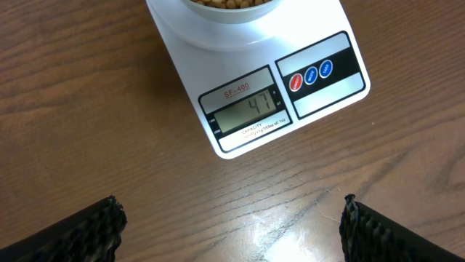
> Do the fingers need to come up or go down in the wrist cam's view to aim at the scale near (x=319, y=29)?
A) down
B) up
B)
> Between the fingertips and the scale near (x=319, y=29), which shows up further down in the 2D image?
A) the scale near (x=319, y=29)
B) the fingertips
B)
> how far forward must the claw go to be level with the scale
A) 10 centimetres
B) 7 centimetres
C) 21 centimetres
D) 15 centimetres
D)
